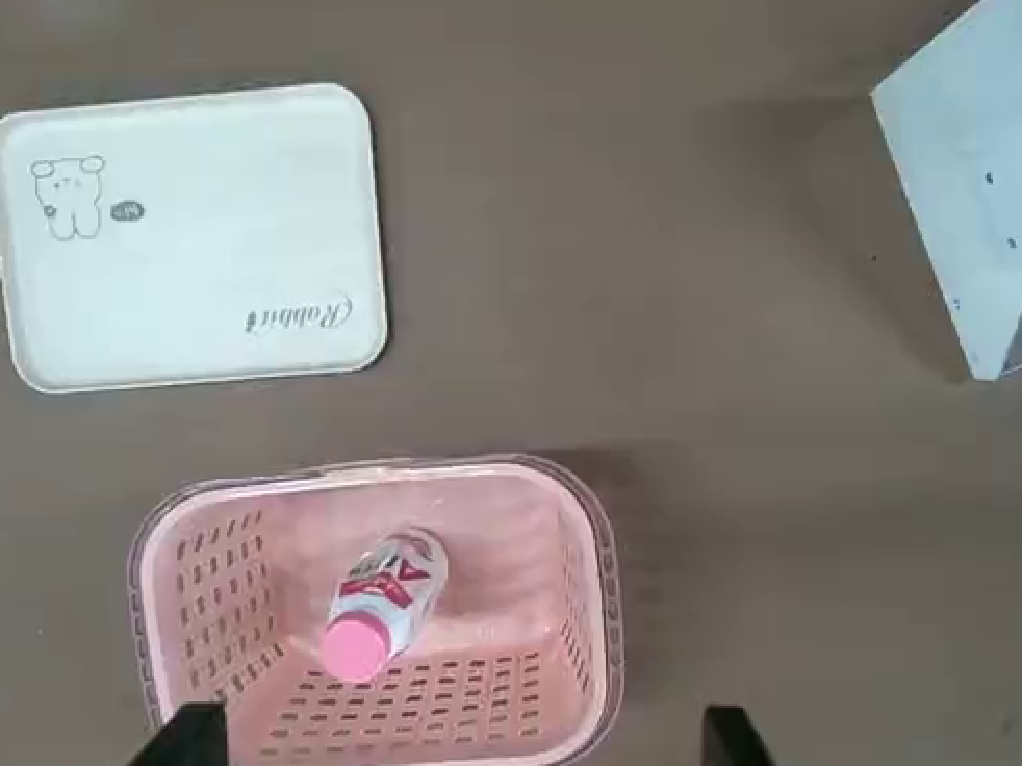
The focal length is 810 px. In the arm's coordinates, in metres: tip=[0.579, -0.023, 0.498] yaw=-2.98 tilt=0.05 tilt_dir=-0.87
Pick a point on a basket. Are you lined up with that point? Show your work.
Basket: pixel (409, 717)
Going straight down, the gripper lands at: (530, 466)
Error right in the picture ≈ -0.083 m
Error up in the picture ≈ -0.170 m
Picture right, in the arm's axes = (cos(yaw), sin(yaw)) = (cos(-2.98), sin(-2.98)) = (-0.987, -0.161)
Picture up, in the arm's axes = (-sin(yaw), cos(yaw)) = (0.161, -0.987)
Move = error right × picture right + error up × picture up = -0.083 × (-0.987, -0.161) + (-0.170) × (0.161, -0.987) = (0.055, 0.181) m
Goal = tip + move = (0.579, -0.023) + (0.055, 0.181) = (0.634, 0.158) m
Length of the move = √(0.055² + 0.181²) = 0.189 m
Lined up (within 0.02 m)? 0.189 ≥ 0.02, so no
